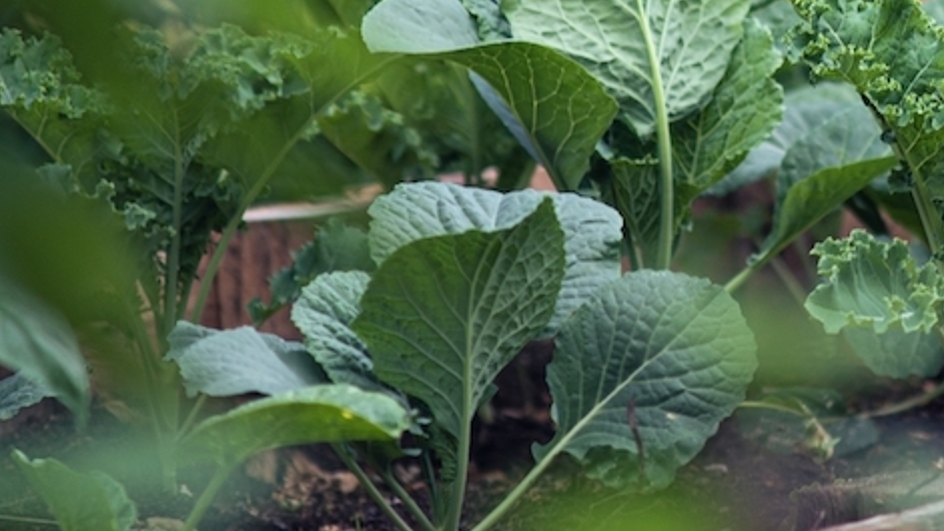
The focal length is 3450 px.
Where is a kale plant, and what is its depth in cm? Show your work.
Location: (484, 321)
Edges: (175, 345), (752, 351)
Apparent size = sqrt((752 - 175)^2 + (351 - 345)^2) = 577 px
Actual size ≈ 30.9 cm
Distance from the camera = focal length * actual size / apparent size = 3450 * 30.9 / 577 = 184.8 cm
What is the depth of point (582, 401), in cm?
185.5
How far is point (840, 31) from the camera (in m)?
1.882
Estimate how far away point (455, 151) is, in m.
2.165
